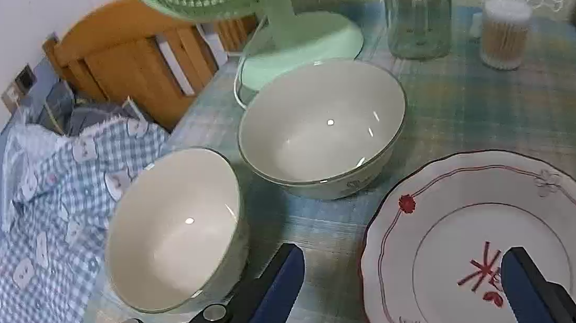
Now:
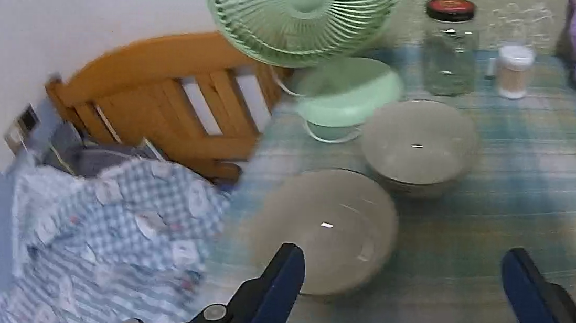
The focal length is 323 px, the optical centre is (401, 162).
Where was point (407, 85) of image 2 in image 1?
[367, 45]
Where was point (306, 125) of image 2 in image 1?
[236, 89]
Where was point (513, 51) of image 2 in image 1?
[502, 5]
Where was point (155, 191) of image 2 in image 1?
[128, 152]
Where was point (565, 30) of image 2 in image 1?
out of view
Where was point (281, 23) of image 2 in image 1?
out of view
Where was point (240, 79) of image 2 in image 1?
[206, 37]
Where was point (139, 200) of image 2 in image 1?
[112, 160]
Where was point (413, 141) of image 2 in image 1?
[330, 116]
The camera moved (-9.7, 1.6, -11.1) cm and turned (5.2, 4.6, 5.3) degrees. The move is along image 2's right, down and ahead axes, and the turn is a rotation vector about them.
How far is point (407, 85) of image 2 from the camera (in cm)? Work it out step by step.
Same point in image 1: (367, 45)
Lens distortion: too large to triangulate
Depth ~ 51.5 cm
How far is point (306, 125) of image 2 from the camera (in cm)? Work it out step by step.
Same point in image 1: (236, 89)
Lens distortion: too large to triangulate
Depth ~ 45.1 cm
